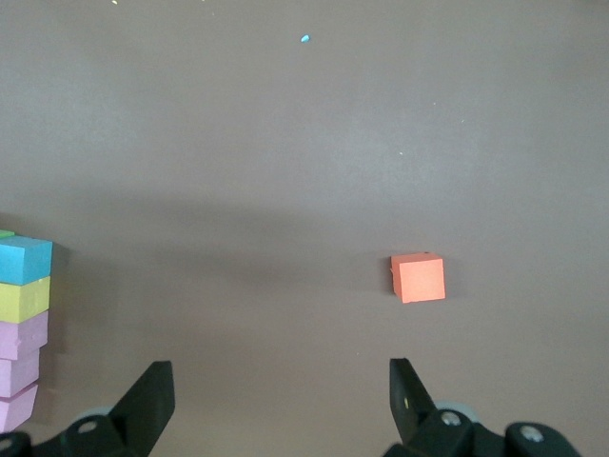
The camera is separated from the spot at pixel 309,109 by 55.0 cm.
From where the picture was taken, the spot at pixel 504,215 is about 55.9 cm away.
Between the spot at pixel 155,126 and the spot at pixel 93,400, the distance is 47.9 cm.
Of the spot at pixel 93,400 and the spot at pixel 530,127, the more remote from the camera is the spot at pixel 93,400.
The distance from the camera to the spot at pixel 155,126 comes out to 56.3 cm.
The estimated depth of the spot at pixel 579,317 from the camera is 57.4 cm.
